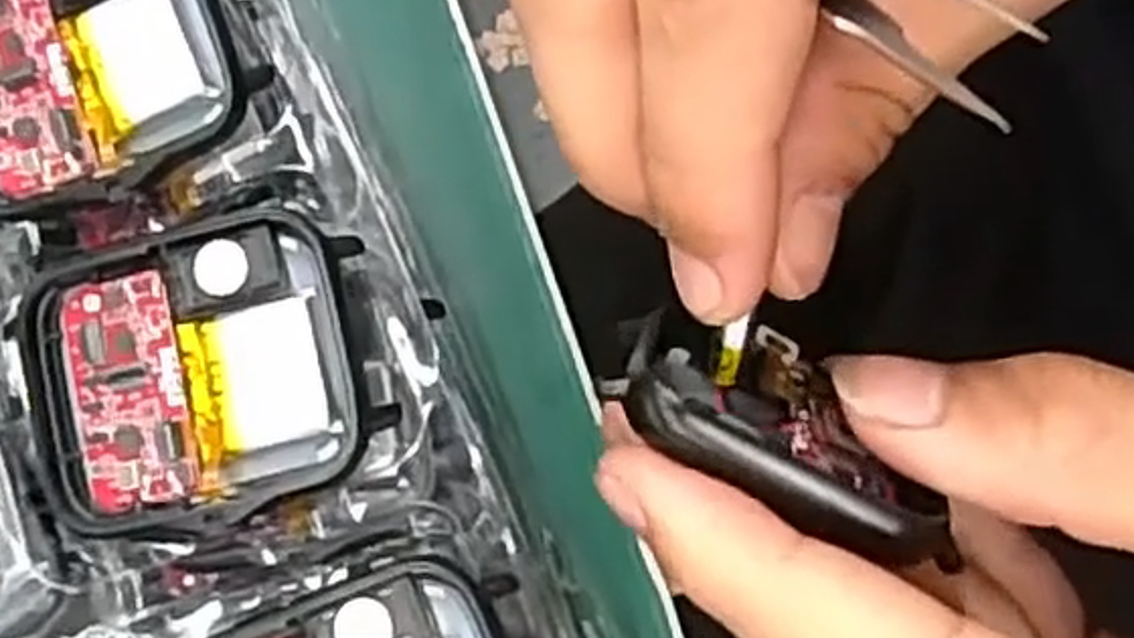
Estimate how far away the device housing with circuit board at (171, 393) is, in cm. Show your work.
Opposite edges: (24, 371), (360, 371)
True size ~ 4.4 cm
Size in pixels = 360 - 24 = 336 px
Focal length ~ 1270 px
Depth = focal length * true size / size in pixels = 1270 * 4.4 / 336 = 16.6 cm
